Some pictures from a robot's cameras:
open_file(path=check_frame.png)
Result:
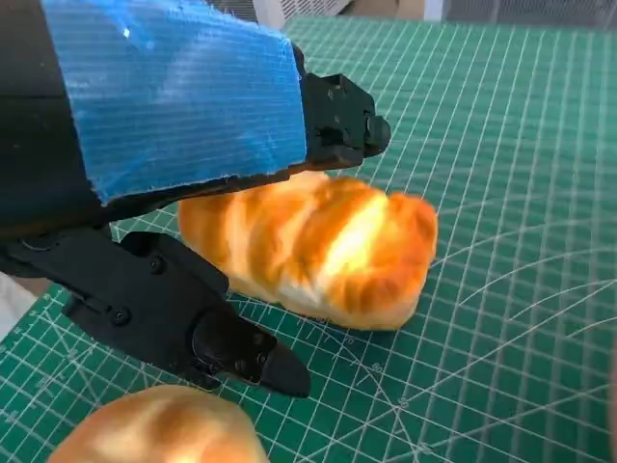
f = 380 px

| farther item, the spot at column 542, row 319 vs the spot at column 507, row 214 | The spot at column 507, row 214. |
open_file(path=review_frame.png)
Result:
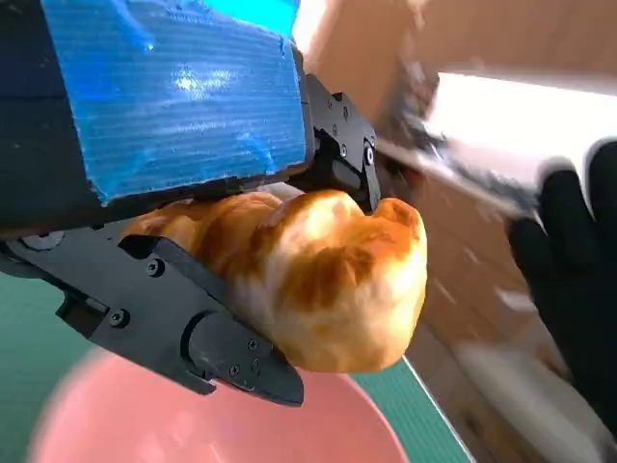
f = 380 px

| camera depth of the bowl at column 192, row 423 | 271 mm. |
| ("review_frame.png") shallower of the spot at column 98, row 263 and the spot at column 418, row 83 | The spot at column 98, row 263. |
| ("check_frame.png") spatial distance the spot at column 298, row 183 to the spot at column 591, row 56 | 218 mm. |
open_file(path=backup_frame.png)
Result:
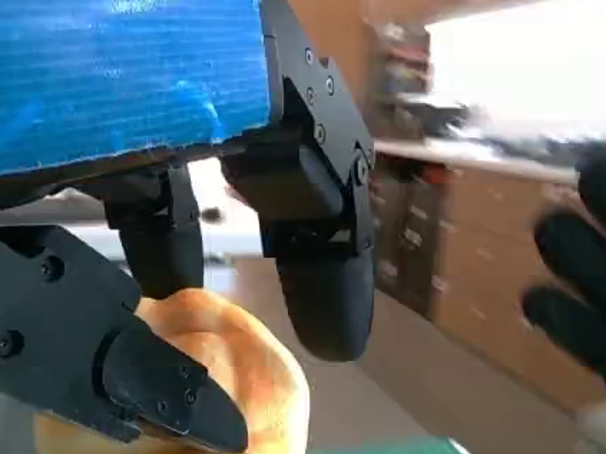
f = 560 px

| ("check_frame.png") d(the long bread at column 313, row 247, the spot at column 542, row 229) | 111 mm. |
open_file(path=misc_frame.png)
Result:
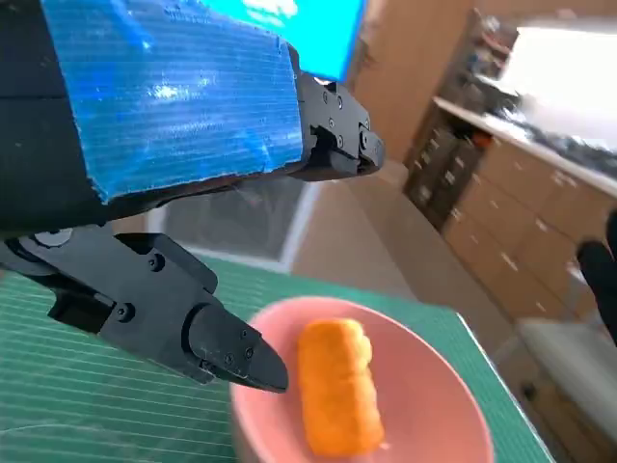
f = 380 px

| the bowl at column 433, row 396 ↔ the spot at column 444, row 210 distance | 2751 mm. |
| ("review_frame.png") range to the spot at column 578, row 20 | 1754 mm. |
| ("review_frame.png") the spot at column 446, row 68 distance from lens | 2579 mm. |
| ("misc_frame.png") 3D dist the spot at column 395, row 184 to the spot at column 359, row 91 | 943 mm. |
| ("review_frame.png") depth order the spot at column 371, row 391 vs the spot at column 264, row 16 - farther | The spot at column 264, row 16. |
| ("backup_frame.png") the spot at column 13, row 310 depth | 82 mm. |
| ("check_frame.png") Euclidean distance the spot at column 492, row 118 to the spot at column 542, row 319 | 125 mm. |
